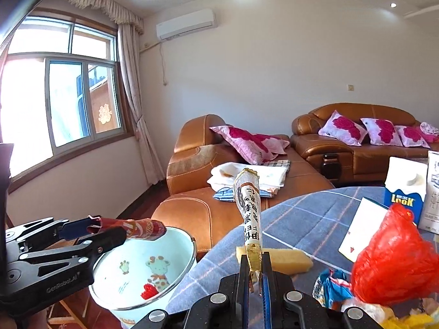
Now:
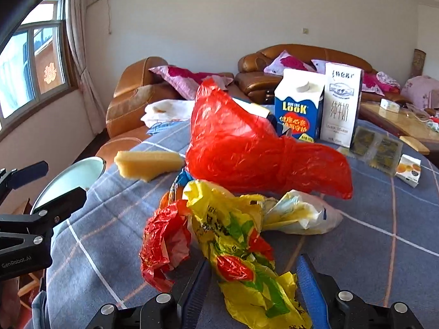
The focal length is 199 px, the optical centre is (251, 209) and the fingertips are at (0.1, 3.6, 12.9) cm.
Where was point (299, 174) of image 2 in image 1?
[437, 284]
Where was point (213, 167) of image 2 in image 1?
[381, 288]
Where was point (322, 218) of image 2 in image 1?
out of view
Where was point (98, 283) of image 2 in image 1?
out of view
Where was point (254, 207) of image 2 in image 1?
[422, 326]
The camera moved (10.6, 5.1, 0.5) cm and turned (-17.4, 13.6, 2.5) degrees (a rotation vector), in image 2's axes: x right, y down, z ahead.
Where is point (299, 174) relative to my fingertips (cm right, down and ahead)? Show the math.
Same point in image 1: (437, 284)
Lens distortion: too large to triangulate
Estimated depth ≈ 16.3 cm
Right of the camera = (x − centre x) × depth ÷ focal length = (299 − 251) × 16.3 ÷ 199 = 3.9 cm
Down from the camera = (y − centre y) × depth ÷ focal length = (174 − 209) × 16.3 ÷ 199 = -2.9 cm
From the fingertips = (right, down, depth) − fingertips = (3.9, -2.9, 16.3) − (0.1, 3.6, 12.9) = (3.8, -6.5, 3.4) cm
Would the fingertips close on that exact spot? no
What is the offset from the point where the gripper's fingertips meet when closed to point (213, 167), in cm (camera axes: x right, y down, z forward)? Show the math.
Same point in image 1: (381, 288)
Lens distortion: too large to triangulate
Estimated depth ≈ 15.5 cm
Right of the camera ≈ -3.1 cm
Down from the camera ≈ -3.4 cm
From the fingertips = (right, down, depth) − fingertips = (-3.1, -3.4, 15.5) − (0.1, 3.6, 12.9) = (-3.2, -7.0, 2.6) cm
Would the fingertips close on that exact spot? no
